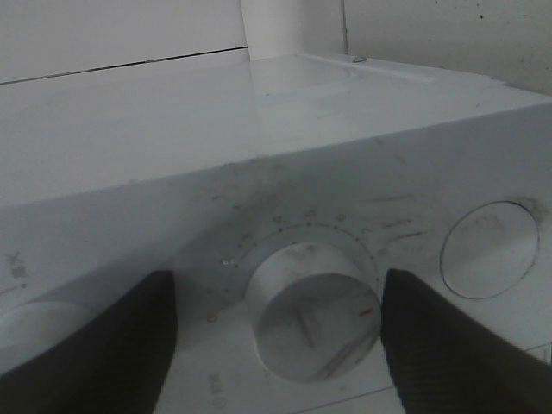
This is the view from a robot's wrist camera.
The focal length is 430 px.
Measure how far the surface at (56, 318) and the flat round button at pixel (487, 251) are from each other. 0.129 m
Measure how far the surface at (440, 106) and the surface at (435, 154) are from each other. 0.023 m
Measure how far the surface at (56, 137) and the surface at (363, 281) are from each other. 0.131 m
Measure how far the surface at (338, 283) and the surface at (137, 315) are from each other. 0.052 m
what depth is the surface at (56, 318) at 0.111 m
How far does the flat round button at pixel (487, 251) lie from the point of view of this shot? 0.141 m
